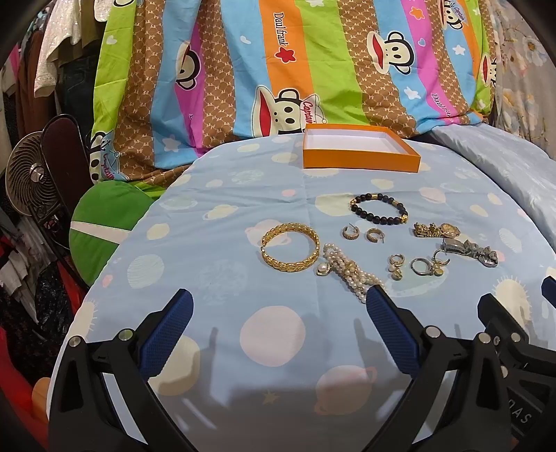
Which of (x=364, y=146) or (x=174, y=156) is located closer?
(x=364, y=146)

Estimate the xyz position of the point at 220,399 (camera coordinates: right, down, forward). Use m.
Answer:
(-0.037, 0.113, 0.101)

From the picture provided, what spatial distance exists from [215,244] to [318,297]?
0.398 feet

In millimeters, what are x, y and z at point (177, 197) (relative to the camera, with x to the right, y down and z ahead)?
(-162, -46, 317)

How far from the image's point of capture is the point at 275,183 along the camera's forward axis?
1.022 ft

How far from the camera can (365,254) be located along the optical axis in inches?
7.35

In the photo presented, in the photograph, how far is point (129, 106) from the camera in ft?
1.393

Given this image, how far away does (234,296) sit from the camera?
0.552 ft

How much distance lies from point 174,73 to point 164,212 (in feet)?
1.577

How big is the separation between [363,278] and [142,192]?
1.840 ft

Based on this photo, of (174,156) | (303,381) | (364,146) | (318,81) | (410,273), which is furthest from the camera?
(174,156)

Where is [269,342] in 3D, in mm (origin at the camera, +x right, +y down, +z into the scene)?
(-6, 82, 134)

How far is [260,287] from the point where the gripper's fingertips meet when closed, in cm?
4.8

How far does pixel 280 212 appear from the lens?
0.254 m

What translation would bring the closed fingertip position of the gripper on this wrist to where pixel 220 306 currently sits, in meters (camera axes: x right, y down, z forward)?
(-0.047, 0.030, 0.031)

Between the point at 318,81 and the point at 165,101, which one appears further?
the point at 318,81

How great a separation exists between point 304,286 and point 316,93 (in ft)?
1.909

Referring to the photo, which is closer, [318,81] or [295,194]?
[295,194]

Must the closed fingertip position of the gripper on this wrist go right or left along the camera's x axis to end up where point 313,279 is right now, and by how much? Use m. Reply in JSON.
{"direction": "right", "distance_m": 0.030}

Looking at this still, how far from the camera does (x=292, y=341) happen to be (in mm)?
133

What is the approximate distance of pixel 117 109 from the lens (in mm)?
385

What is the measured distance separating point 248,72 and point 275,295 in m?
0.616

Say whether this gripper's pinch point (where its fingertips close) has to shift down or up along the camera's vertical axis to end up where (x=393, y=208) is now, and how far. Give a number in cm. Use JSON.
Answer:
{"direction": "up", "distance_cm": 5.6}

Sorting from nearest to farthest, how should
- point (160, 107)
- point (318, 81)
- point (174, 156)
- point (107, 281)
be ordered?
1. point (107, 281)
2. point (160, 107)
3. point (318, 81)
4. point (174, 156)

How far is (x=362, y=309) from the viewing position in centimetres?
14.5

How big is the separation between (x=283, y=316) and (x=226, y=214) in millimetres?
155

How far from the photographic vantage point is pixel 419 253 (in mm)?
175
